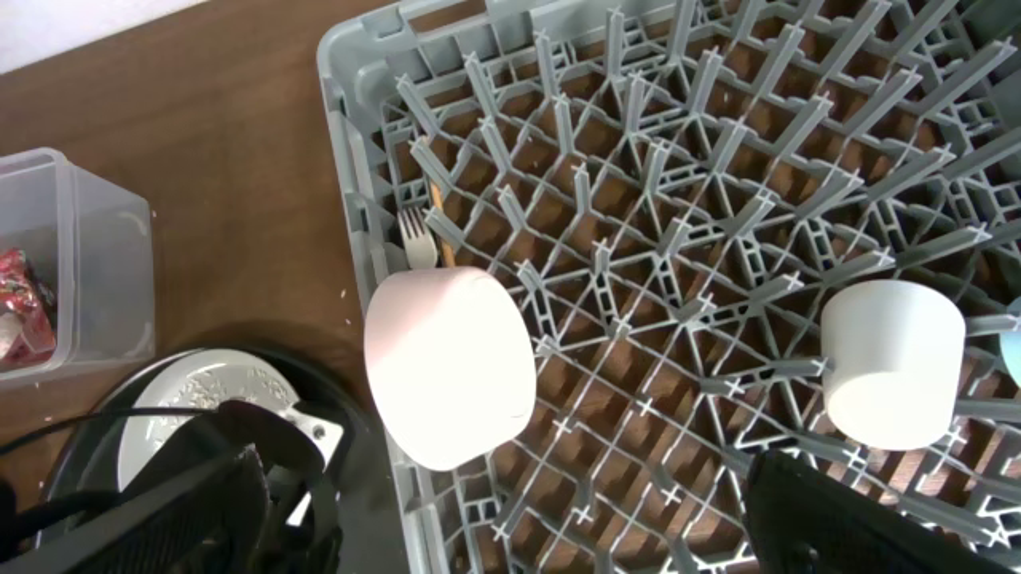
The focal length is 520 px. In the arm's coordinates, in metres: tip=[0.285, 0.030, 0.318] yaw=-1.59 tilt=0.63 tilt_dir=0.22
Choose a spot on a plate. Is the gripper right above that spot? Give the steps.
Plate: pixel (217, 375)
Where the gripper would land: (577, 406)
Error right in the picture ≈ -0.313 m
Error up in the picture ≈ 0.021 m
Picture right, in the arm's axes = (cos(yaw), sin(yaw)) = (cos(-1.59), sin(-1.59)) = (-0.019, -1.000)
Picture up, in the arm's axes = (-sin(yaw), cos(yaw)) = (1.000, -0.019)
Move = error right · picture right + error up · picture up = -0.313 · (-0.019, -1.000) + 0.021 · (1.000, -0.019) = (0.027, 0.313) m
Target = tip + move = (0.285, 0.030) + (0.027, 0.313) = (0.312, 0.343) m
Length of the move = √(0.027² + 0.313²) = 0.314 m
Lined up (within 0.02 m)? 0.314 ≥ 0.02, so no
